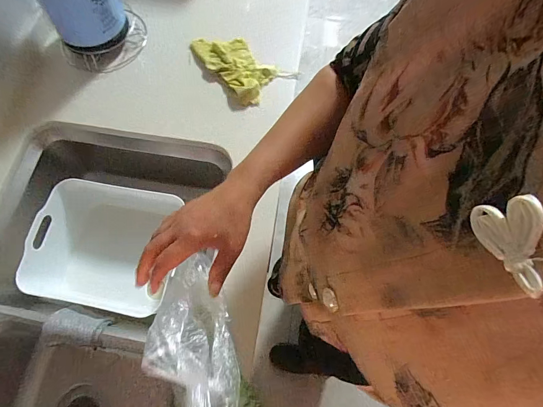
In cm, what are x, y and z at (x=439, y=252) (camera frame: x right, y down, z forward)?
(9.9, 2.9, 19.5)

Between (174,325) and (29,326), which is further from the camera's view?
(29,326)

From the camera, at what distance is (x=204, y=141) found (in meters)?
0.656

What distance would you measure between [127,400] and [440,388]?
2.085ft

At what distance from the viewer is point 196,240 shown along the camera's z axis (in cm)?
32.3

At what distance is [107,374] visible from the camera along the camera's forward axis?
2.078ft

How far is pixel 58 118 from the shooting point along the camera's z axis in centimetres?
62.5

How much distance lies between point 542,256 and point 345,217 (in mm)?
126

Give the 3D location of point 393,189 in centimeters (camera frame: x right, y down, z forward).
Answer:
(8.4, -1.0, 22.8)

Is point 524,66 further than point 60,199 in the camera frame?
No

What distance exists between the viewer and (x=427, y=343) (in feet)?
0.712

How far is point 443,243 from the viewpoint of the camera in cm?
19.4

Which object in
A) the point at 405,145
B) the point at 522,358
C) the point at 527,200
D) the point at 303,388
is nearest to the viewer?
the point at 527,200

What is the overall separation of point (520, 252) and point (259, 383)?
1.198 m

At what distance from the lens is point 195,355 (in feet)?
1.008

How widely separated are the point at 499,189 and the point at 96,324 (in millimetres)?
605

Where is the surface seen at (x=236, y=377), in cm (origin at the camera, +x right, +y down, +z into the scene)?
(-3.7, 17.8, 31.8)

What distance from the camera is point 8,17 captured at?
64.6 cm

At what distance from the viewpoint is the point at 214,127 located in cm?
66.1

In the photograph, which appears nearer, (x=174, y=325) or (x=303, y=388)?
(x=174, y=325)

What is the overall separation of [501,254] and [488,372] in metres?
0.079

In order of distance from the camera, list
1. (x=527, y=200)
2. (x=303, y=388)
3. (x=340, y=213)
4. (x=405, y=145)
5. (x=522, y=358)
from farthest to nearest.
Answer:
(x=303, y=388), (x=340, y=213), (x=405, y=145), (x=522, y=358), (x=527, y=200)

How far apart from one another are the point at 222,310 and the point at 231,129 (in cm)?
40.8
